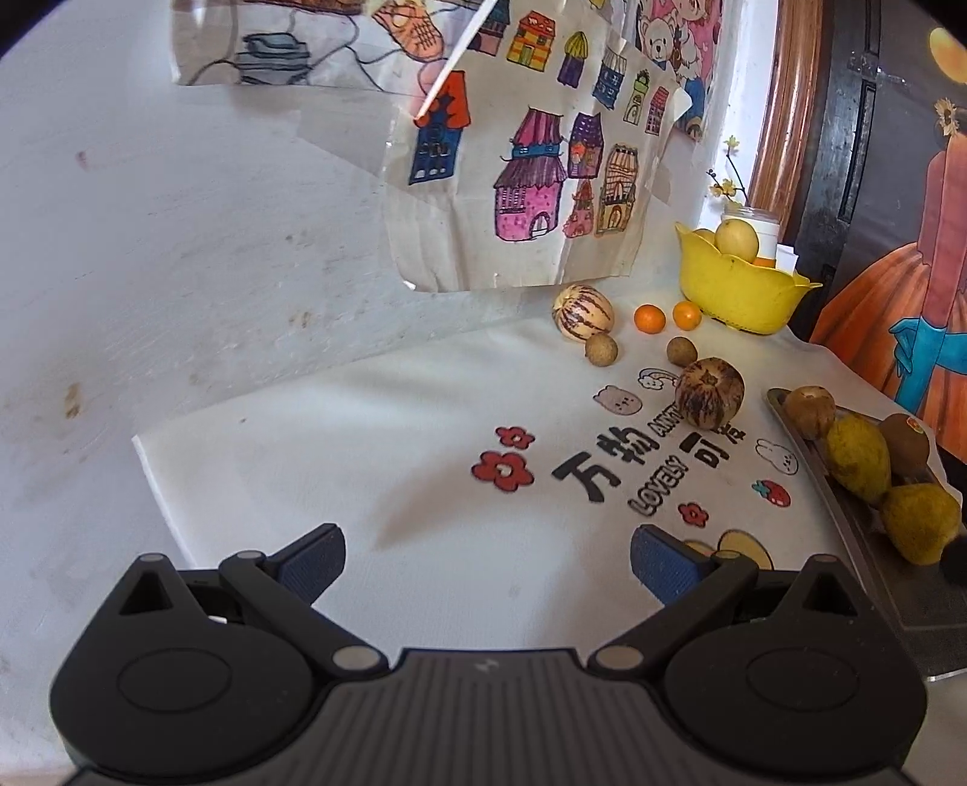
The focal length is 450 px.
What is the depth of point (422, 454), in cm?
22.6
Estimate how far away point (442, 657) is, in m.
0.060
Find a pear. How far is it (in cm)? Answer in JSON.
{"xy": [857, 454], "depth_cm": 23.7}
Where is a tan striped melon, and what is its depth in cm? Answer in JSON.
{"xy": [582, 312], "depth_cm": 35.5}
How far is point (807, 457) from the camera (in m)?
0.263
